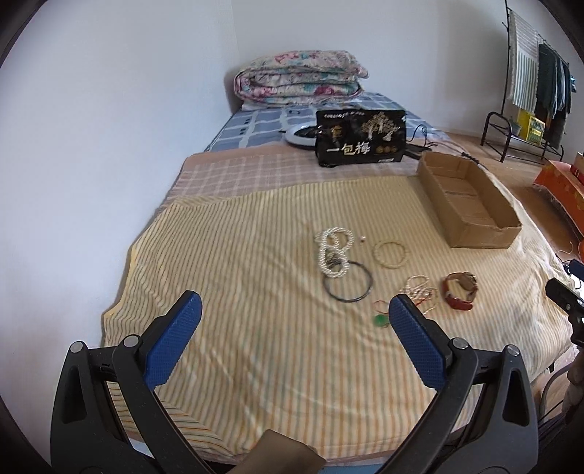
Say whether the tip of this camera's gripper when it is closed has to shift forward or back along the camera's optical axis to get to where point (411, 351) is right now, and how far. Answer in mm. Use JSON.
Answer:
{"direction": "back", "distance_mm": 54}

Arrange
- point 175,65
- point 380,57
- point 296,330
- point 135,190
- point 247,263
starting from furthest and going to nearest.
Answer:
point 380,57
point 175,65
point 135,190
point 247,263
point 296,330

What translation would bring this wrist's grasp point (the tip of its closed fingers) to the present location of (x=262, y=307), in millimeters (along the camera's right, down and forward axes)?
(-40, 69, 155)

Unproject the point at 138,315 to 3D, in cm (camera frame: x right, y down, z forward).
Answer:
(-24.5, 13.6, 27.4)

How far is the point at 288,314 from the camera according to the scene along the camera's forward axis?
27.7cm

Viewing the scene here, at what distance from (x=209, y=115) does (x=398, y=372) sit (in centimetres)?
101.0

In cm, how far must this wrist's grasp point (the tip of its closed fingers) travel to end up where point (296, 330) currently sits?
15.8

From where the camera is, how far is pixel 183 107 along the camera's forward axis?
0.58m

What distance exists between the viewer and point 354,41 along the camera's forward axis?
1.16 metres

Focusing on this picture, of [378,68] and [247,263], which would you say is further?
[378,68]

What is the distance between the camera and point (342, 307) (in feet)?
0.91

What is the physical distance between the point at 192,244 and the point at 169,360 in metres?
0.33

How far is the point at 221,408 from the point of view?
188 millimetres

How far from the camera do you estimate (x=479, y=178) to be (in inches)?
15.55

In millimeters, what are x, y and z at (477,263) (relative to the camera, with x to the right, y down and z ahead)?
(313, 57, 285)

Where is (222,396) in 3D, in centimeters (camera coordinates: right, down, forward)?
(-8.3, 19.3, 19.9)

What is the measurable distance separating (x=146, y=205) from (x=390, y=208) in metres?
0.52

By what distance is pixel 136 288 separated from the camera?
12.09 inches

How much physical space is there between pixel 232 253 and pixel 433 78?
6.699 ft

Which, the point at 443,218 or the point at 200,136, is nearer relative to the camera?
the point at 443,218

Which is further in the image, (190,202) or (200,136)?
(200,136)

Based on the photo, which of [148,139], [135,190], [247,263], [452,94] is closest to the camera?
[247,263]

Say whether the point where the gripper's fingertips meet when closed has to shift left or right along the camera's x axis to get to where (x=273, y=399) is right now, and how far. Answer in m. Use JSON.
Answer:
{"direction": "left", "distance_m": 0.022}

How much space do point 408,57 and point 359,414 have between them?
2.03 m

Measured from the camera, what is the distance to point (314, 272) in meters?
0.32

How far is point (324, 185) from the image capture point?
1.536 feet

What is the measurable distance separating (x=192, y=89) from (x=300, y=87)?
63.6 cm
